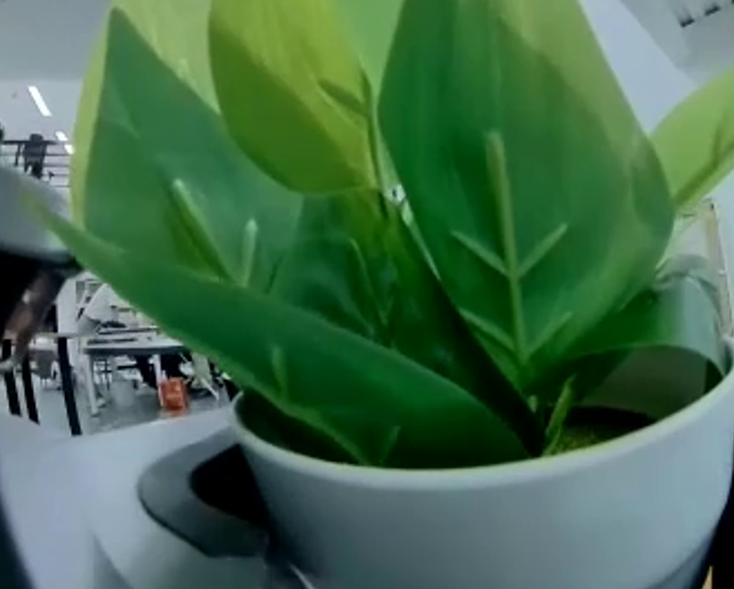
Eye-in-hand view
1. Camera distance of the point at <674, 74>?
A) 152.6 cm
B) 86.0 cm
A) 152.6 cm
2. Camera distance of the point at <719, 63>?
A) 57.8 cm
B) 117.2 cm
B) 117.2 cm
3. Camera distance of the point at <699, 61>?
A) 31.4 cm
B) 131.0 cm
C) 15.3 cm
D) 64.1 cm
B) 131.0 cm
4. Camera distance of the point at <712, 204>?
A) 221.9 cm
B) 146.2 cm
B) 146.2 cm
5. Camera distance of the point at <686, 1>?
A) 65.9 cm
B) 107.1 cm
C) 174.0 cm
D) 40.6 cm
B) 107.1 cm
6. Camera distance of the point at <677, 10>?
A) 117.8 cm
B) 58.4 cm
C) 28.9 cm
A) 117.8 cm
